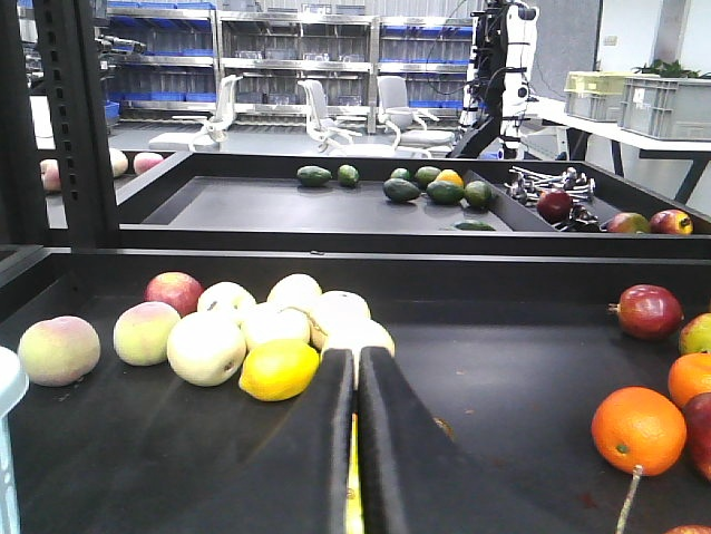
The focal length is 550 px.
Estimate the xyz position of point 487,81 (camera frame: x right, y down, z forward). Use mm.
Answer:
(583, -819, 2428)

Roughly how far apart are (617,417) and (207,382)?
421 mm

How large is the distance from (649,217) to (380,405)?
1.35m

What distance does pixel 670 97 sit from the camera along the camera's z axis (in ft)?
6.92

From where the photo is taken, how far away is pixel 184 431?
1.858ft

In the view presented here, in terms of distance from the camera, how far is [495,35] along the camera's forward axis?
91.18 inches

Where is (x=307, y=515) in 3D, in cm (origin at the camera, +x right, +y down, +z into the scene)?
(-0.5, 2.7, 6.1)

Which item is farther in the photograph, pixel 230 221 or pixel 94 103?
pixel 230 221

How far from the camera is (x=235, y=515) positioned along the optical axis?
61 millimetres

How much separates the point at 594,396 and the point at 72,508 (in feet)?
1.77

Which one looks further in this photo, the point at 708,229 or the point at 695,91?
the point at 695,91

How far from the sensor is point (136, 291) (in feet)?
2.80

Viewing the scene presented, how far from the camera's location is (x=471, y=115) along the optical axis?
2755 millimetres

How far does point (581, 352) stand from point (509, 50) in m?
1.84

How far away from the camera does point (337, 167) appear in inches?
63.33

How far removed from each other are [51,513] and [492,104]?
2.33m

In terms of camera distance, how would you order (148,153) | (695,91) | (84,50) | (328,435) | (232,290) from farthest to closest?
1. (695,91)
2. (148,153)
3. (84,50)
4. (232,290)
5. (328,435)

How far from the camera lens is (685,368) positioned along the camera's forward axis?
1.956ft

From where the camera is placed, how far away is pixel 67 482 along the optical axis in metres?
0.50

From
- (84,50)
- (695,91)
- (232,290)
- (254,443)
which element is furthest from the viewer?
(695,91)

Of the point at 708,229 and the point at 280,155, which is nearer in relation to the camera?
the point at 708,229

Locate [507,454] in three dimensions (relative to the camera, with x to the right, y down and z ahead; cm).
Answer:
(14.7, 18.2, 54.5)

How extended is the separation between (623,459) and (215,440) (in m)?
0.38
